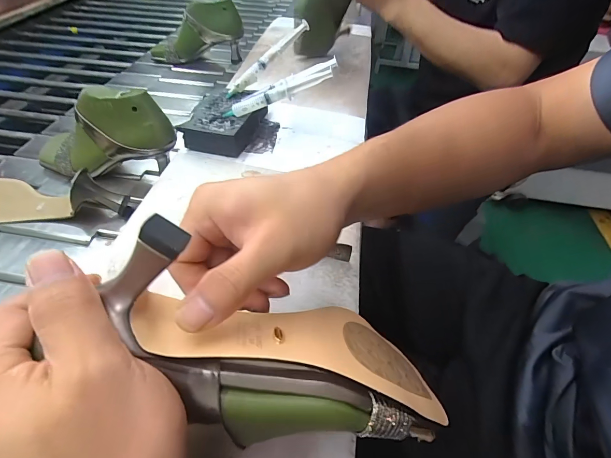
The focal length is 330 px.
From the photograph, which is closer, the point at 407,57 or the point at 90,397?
the point at 90,397

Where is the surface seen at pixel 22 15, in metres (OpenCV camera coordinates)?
(-0.813, -0.613, 0.955)

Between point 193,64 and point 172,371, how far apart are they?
806mm

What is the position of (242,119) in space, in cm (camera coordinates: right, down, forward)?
(-8.4, -14.8, 44.7)

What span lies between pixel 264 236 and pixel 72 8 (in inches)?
54.74

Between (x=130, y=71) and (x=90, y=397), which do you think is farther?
(x=130, y=71)

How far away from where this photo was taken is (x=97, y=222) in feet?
1.468

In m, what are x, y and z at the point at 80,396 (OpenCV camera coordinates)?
(-0.082, 0.061, 0.121)

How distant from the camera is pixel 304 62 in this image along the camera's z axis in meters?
0.686

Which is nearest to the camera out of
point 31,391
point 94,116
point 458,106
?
point 31,391

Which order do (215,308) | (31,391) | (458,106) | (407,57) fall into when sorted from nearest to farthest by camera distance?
(31,391)
(215,308)
(458,106)
(407,57)

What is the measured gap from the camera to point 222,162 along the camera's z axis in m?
0.436

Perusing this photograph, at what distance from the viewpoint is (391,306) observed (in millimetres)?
526

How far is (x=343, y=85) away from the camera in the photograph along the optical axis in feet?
1.971

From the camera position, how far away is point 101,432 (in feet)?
0.391

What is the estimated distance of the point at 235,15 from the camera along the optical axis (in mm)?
713

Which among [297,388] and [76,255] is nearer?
[297,388]

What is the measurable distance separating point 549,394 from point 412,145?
0.879ft

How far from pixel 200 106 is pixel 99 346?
1.310 feet

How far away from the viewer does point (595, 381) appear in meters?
0.273

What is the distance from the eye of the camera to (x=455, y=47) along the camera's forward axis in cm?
57.7

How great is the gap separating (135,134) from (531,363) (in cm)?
51.5

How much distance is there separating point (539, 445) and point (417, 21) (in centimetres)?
62.3
